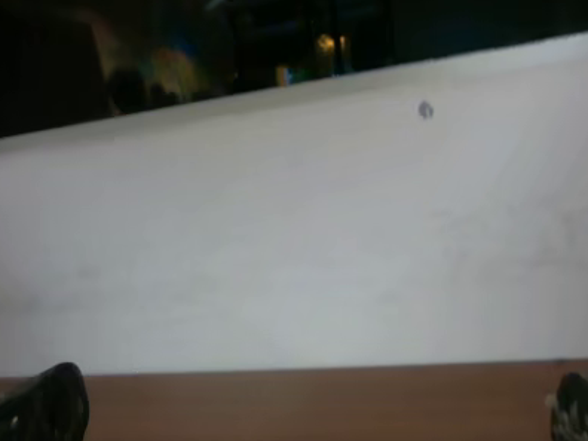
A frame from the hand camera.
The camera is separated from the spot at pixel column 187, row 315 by 733 mm.
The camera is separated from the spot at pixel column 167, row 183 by 697 mm.
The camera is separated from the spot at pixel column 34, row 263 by 789 mm.
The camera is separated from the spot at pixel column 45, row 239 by 774 mm.
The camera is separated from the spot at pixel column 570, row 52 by 523 mm.
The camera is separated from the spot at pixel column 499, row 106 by 556 mm.
